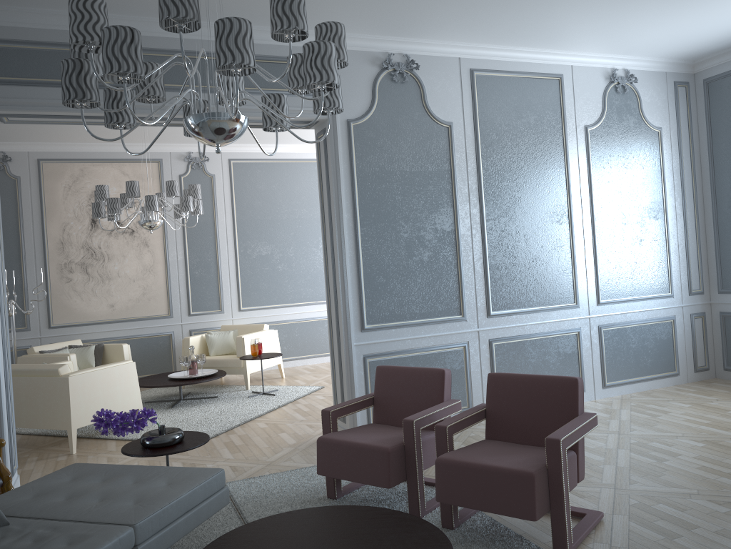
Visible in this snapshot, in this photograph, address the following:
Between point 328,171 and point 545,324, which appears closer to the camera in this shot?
point 328,171

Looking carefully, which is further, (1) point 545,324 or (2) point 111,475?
(1) point 545,324

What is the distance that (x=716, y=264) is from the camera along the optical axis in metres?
5.44

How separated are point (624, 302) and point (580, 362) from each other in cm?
66

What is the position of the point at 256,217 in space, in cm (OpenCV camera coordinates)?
(-133, -56, 773)

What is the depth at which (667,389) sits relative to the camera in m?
5.22

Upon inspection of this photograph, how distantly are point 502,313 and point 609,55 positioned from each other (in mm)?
2277

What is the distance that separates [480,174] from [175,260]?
4.12 metres

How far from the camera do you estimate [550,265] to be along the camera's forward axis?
4.89 meters

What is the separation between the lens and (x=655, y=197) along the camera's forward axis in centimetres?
532

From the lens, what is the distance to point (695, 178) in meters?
5.48

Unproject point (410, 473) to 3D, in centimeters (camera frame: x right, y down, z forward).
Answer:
(21, 97, 292)

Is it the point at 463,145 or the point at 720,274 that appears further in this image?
the point at 720,274

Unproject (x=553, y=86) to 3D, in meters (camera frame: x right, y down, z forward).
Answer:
(1.47, -1.38, 4.96)

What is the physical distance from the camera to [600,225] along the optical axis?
16.7 ft

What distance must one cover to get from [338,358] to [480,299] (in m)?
1.14

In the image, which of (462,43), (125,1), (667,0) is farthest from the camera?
(462,43)

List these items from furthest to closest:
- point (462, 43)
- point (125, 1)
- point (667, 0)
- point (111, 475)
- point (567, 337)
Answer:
point (567, 337), point (462, 43), point (667, 0), point (125, 1), point (111, 475)

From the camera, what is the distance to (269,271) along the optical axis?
777 centimetres

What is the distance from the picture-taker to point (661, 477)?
325cm

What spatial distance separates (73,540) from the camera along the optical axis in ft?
6.70

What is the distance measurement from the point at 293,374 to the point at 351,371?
3.10 meters

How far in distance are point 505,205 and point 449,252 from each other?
0.60 meters
